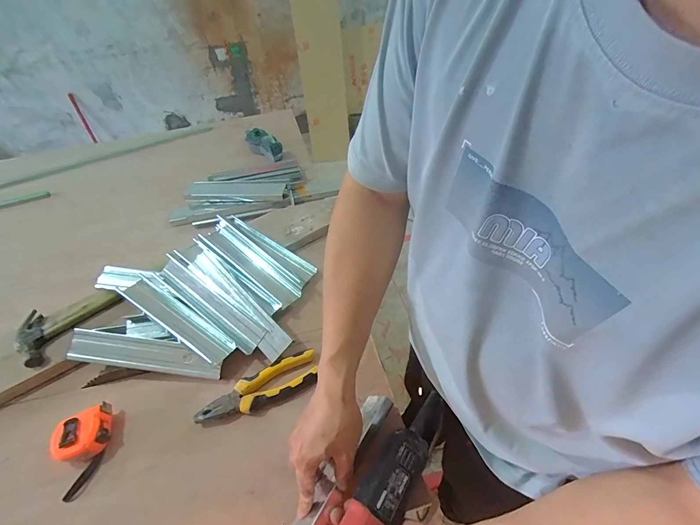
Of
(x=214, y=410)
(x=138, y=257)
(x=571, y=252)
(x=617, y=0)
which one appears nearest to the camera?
(x=617, y=0)

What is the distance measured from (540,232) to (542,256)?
1.6 centimetres

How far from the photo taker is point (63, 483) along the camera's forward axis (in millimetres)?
471

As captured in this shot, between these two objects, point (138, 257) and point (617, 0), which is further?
point (138, 257)

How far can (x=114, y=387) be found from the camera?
1.824 feet

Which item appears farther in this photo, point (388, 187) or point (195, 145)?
point (195, 145)

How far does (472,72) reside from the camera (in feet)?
0.683

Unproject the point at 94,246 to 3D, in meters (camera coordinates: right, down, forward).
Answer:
(-0.569, -0.035, 0.774)

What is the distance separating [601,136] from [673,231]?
5.3 centimetres

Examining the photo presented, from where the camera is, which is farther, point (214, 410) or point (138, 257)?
point (138, 257)

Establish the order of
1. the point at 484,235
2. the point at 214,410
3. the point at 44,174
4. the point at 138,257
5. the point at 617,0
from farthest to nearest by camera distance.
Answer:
the point at 44,174
the point at 138,257
the point at 214,410
the point at 484,235
the point at 617,0

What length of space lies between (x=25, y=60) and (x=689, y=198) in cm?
220.6

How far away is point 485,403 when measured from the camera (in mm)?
330

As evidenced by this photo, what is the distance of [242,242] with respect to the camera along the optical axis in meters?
0.715

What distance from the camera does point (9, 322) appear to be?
25.62 inches

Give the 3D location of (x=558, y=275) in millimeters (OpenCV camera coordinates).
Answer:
(126, 8, 209)

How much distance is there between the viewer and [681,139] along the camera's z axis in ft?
0.460

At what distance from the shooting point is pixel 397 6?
2.048 meters

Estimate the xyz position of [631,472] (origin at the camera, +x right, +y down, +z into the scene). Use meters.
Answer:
(0.235, 0.175, 0.290)

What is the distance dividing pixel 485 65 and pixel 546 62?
0.037 metres

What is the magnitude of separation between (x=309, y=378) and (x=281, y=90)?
2244mm

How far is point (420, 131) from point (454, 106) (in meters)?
0.059

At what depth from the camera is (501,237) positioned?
0.782 ft
